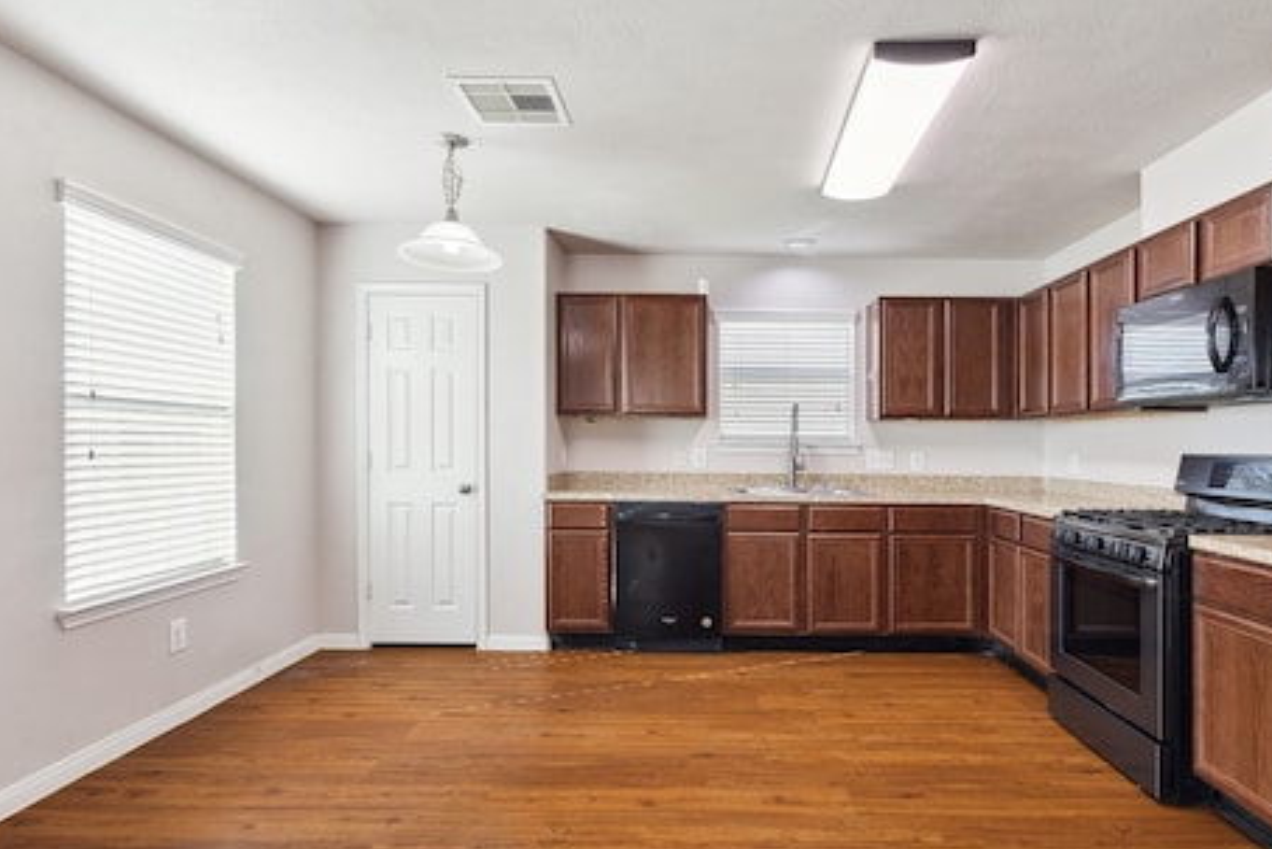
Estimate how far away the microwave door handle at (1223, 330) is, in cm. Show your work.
Edges: (1222, 296), (1222, 374)
Actual span ≈ 26.8 cm
Apparent span = 374 - 296 = 78 px
Focal length ≈ 720 px
Depth = focal length × actual span / apparent span = 720 × 26.8 / 78 = 247.4 cm
